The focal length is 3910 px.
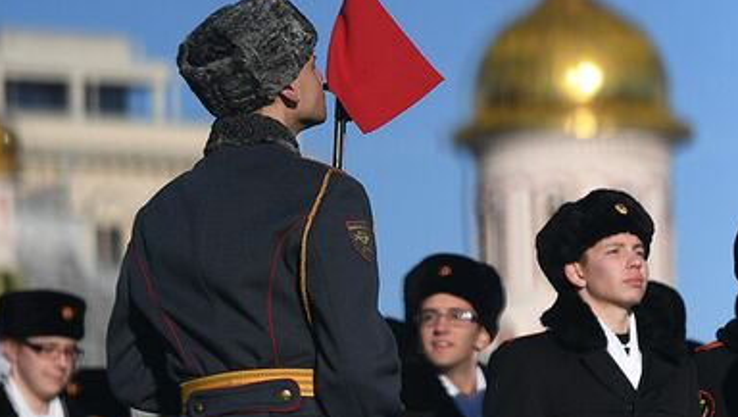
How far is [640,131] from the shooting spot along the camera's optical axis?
260 feet

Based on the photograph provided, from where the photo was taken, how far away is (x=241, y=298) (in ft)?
31.3

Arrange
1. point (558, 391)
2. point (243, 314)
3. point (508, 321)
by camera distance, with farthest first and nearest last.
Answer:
point (508, 321)
point (558, 391)
point (243, 314)

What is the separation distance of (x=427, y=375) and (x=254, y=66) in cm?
418

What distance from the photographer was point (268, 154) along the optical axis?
9695 mm

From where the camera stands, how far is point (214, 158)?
9.79 meters

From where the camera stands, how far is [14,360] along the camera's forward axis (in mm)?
14026

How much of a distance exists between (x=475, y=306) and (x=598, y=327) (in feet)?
5.84

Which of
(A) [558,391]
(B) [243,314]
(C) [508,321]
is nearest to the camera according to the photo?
(B) [243,314]

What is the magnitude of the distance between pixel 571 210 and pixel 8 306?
107 inches

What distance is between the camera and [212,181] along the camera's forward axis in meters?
9.74

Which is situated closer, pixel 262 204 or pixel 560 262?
pixel 262 204

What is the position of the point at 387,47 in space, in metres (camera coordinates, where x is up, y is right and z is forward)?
(0.43, 0.05, 10.44)

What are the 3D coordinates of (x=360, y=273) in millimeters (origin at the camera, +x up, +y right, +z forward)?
(-158, -21, 9454)

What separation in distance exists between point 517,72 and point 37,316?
63950 mm

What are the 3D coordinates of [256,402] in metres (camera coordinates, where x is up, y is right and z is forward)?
(-0.47, -0.27, 9.54)

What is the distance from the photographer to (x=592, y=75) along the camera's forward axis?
79.1m

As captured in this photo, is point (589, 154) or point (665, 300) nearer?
point (665, 300)

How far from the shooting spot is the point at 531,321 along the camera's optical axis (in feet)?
242

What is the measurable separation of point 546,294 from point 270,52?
204 feet

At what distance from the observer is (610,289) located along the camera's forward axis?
477 inches

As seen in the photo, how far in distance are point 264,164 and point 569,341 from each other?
8.47ft

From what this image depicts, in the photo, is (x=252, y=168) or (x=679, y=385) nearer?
(x=252, y=168)
